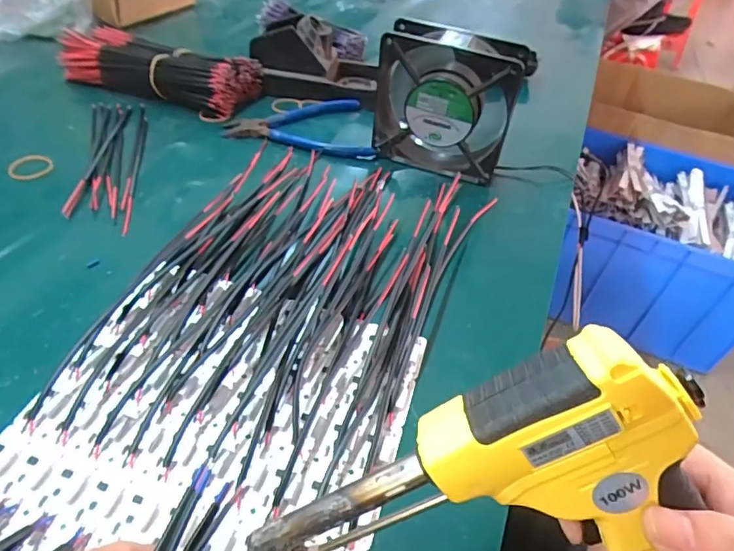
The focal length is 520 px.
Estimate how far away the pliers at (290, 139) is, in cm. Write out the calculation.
Edges: (224, 135), (375, 149)
Actual size across the line of sight ≈ 15.3 cm
Size in the image = √((375 - 224)² + (149 - 135)²) = 152 px
Distance from the camera = focal length · actual size / size in the image = 520 · 15.3 / 152 = 52.3 cm
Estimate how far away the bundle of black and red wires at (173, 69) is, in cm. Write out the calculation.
Edges: (60, 51), (261, 95)
Actual size across the line of sight ≈ 22.1 cm
Size in the image = √((261 - 60)² + (95 - 51)²) = 206 px
Distance from the camera = focal length · actual size / size in the image = 520 · 22.1 / 206 = 55.8 cm
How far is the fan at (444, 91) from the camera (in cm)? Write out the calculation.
Edges: (385, 33), (534, 70)
Actual size across the line of sight ≈ 13.8 cm
Size in the image = √((534 - 385)² + (70 - 33)²) = 154 px
Distance from the camera = focal length · actual size / size in the image = 520 · 13.8 / 154 = 46.6 cm
